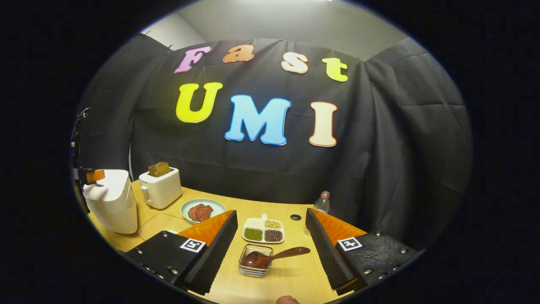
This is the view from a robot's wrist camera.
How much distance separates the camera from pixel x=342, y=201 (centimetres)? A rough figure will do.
69

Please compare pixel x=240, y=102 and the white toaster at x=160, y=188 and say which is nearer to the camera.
white toaster at x=160, y=188

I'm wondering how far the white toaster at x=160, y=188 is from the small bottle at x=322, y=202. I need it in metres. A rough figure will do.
0.66

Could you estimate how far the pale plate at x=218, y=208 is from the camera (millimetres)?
547

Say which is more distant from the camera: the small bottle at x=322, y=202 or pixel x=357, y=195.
pixel x=357, y=195

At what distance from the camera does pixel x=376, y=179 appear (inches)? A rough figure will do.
21

